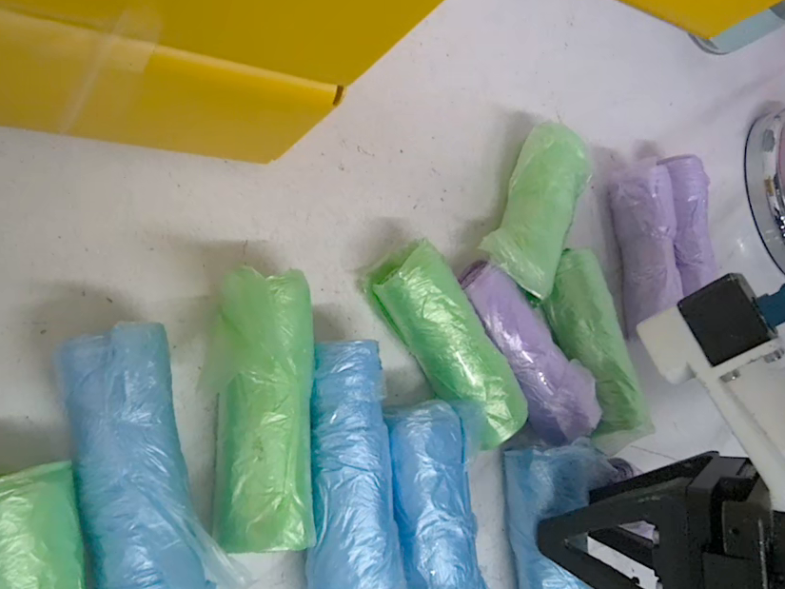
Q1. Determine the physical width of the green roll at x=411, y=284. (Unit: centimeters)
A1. The span of the green roll at x=411, y=284 from edge to edge is 4 cm.

